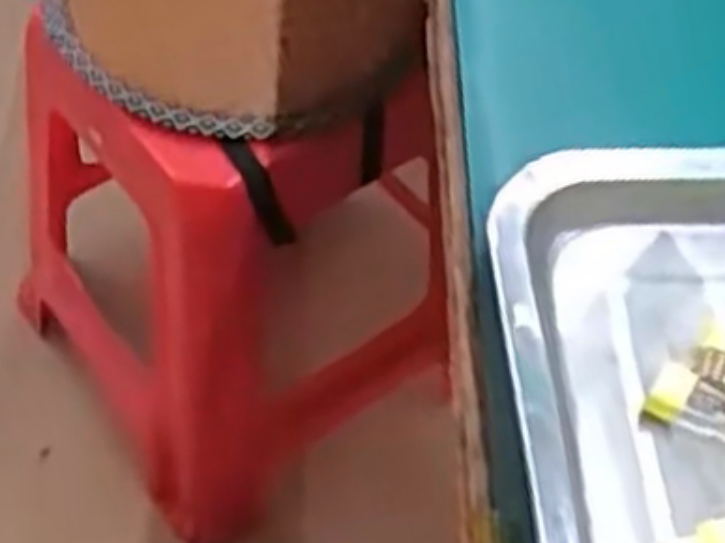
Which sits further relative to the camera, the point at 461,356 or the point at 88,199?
the point at 88,199

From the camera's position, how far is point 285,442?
1.093 metres

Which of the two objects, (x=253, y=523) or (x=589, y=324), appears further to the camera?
(x=253, y=523)

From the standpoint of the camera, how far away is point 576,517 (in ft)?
1.288

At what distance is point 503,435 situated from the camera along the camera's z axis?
41.1 cm

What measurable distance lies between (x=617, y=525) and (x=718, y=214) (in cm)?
12.0

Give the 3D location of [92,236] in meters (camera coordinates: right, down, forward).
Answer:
(-0.274, -0.035, 1.261)

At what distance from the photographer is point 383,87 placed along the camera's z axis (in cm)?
88.5

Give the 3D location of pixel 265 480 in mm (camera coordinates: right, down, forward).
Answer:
(-86, 181, 1108)

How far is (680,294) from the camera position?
0.449 metres

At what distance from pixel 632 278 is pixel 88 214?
882 mm

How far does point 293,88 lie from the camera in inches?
36.33

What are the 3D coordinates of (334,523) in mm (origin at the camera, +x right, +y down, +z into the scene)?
(-27, 218, 1116)

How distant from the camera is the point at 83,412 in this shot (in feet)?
3.943

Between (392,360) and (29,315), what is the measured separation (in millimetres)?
422

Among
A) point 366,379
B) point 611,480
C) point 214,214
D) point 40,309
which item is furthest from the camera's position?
point 40,309

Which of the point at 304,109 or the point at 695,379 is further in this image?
the point at 304,109

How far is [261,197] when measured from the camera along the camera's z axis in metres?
0.853

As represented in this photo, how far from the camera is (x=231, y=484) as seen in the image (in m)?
1.116

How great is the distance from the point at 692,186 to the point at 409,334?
62.0 cm

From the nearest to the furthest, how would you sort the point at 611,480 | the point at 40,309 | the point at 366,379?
the point at 611,480 → the point at 366,379 → the point at 40,309

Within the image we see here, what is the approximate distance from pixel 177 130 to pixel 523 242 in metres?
0.466

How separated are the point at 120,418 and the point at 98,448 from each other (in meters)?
0.045
